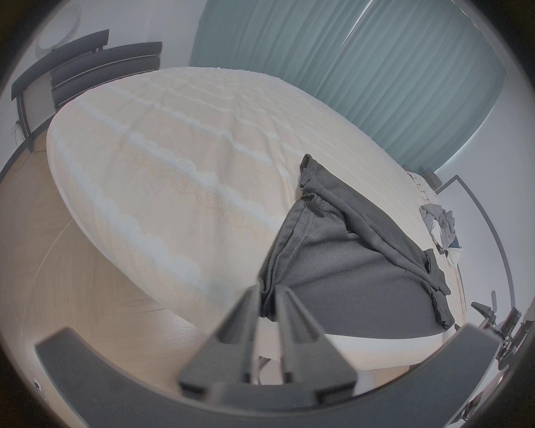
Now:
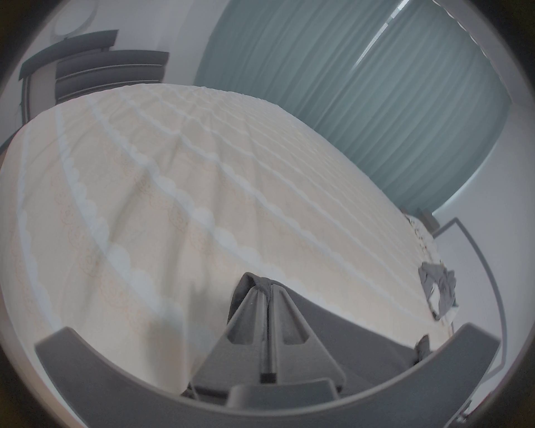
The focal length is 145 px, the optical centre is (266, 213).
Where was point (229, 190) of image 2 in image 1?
[279, 128]
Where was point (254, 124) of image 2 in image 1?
[271, 94]
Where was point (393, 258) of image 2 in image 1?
[391, 188]
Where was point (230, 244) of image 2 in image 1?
[290, 149]
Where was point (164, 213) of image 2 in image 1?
[253, 134]
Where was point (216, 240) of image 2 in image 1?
[284, 147]
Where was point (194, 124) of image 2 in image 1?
[237, 94]
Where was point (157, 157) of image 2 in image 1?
[232, 110]
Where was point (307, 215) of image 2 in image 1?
[324, 146]
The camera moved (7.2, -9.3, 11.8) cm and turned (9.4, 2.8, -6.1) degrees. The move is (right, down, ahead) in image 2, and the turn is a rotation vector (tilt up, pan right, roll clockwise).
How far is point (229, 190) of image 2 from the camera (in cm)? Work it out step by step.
In image 1: (279, 128)
Lens distortion: too large to triangulate
Depth ≈ 16.7 cm
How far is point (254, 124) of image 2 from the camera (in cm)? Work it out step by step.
In image 1: (271, 94)
Lens distortion: too large to triangulate
Depth ≈ 36.6 cm
